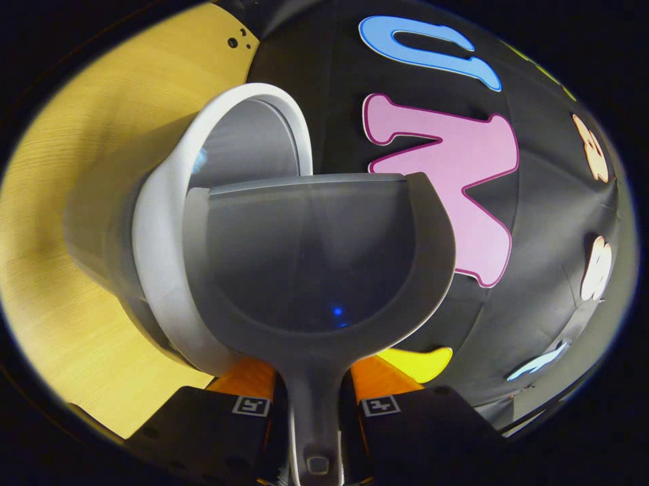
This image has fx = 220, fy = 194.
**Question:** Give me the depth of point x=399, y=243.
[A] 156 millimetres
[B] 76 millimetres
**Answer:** [A]

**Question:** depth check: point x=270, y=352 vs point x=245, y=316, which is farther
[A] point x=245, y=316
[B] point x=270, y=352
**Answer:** [A]

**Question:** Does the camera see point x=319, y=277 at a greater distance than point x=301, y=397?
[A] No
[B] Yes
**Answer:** [B]

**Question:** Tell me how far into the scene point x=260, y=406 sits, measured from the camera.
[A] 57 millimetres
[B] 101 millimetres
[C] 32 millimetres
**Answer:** [A]

